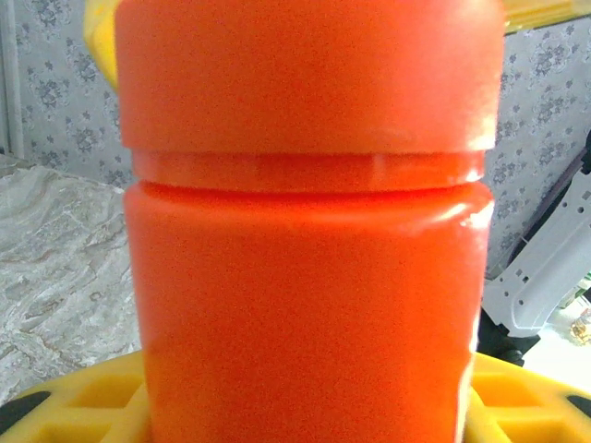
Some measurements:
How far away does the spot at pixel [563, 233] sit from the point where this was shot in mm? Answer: roughly 366mm
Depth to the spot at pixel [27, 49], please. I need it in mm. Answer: roughly 555mm
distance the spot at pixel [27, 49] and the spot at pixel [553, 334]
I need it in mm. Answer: roughly 1044mm
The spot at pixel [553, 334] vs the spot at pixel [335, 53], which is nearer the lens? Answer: the spot at pixel [335, 53]
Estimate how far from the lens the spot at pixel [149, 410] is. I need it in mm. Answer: roughly 61mm
